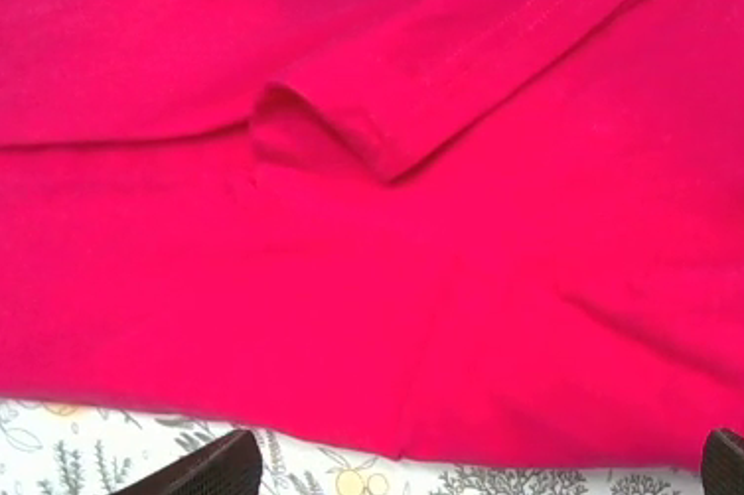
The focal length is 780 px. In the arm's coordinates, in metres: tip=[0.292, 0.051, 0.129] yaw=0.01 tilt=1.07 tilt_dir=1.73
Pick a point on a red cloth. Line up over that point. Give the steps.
Red cloth: pixel (370, 162)
Spot straight below the gripper: (564, 465)
Gap right in the picture ≈ -0.068 m
Gap up in the picture ≈ 0.107 m
Picture right, in the arm's axes = (cos(yaw), sin(yaw)) = (cos(0.01), sin(0.01)) = (1.000, 0.010)
Picture up, in the arm's axes = (-sin(yaw), cos(yaw)) = (-0.010, 1.000)
Move = gap right × picture right + gap up × picture up = -0.068 × (1.000, 0.010) + 0.107 × (-0.010, 1.000) = (-0.069, 0.106) m
New position = tip + move = (0.292, 0.051) + (-0.069, 0.106) = (0.223, 0.157) m
Distance to move = √((-0.069)² + 0.106²) = 0.126 m
Lined up before moving (within 0.02 m)? 0.126 ≥ 0.02, so no
